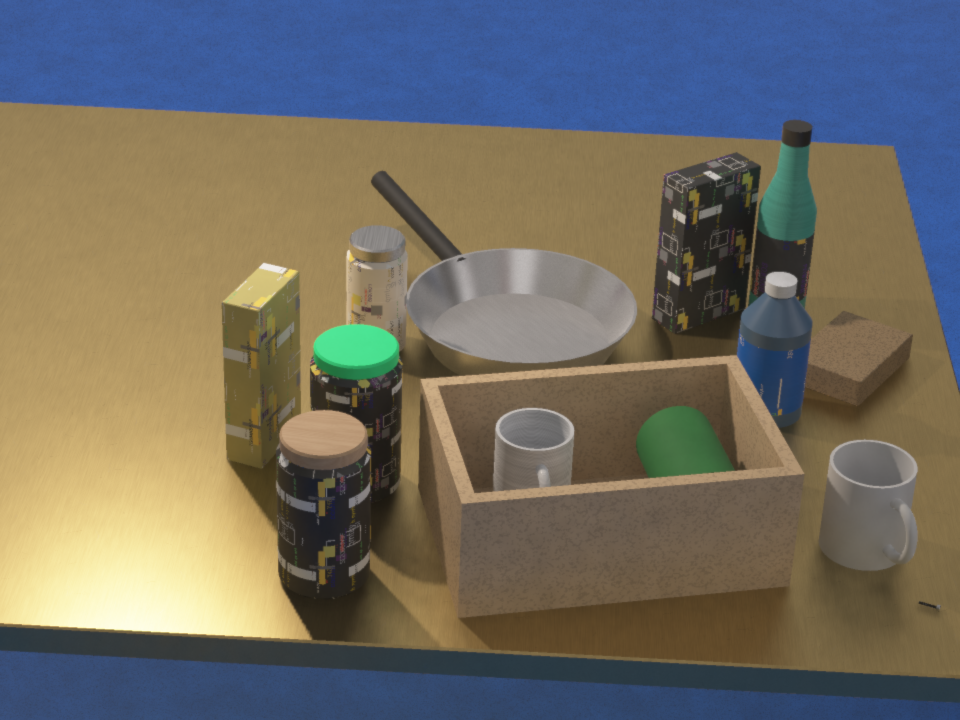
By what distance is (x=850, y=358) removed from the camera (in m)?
2.240

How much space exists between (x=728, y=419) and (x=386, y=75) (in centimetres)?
249.0

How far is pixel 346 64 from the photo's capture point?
4468 mm

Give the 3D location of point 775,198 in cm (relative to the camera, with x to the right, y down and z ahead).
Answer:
(30.3, -16.6, 226.2)

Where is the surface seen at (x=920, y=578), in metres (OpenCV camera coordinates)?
(0.394, 0.196, 1.972)

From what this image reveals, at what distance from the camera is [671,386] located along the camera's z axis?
2.048m

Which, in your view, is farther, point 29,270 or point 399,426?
point 29,270

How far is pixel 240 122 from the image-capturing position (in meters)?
2.741

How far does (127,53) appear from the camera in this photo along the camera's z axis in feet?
14.697

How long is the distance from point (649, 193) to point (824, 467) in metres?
0.590

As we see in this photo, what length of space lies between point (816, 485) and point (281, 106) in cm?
238.3

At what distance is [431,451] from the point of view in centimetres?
197.5

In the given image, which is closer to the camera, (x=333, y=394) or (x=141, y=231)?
(x=333, y=394)

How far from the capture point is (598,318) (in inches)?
92.16

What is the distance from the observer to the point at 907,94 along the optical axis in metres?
4.432

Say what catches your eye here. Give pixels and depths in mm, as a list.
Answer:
- pan [510, 303]: 2365 mm
- bottle [777, 347]: 2129 mm

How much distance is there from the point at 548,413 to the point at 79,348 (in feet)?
1.798

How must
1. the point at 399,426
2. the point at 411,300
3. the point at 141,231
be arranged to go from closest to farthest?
the point at 399,426
the point at 411,300
the point at 141,231
